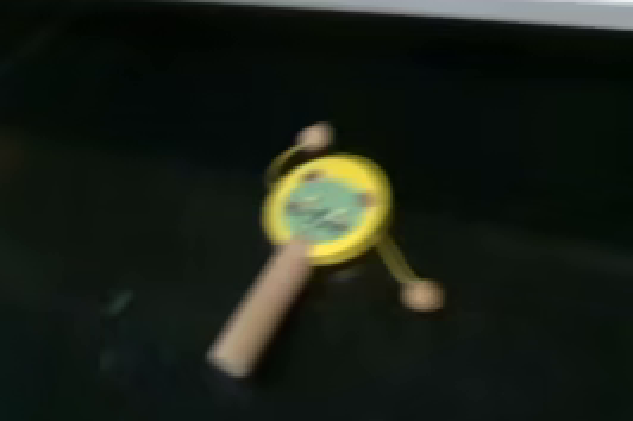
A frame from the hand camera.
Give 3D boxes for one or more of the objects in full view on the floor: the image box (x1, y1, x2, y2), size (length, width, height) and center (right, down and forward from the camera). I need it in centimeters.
1. yellow rattle drum: [209, 124, 443, 378], [9.4, 9.0, 1.8], [-1.0, 1.2, 33.1] cm

